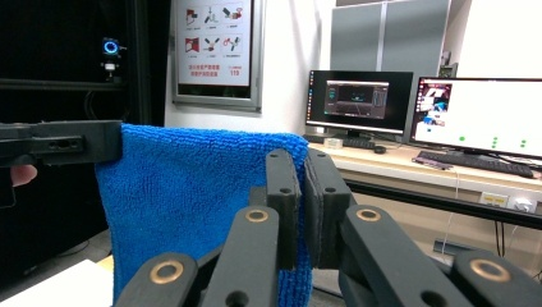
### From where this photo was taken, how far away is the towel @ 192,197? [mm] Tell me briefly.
Depth: 150 mm.

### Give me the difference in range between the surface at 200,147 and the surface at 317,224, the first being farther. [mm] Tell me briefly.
56 mm more distance.

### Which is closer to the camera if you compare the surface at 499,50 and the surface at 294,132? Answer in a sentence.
The nearer one is the surface at 294,132.

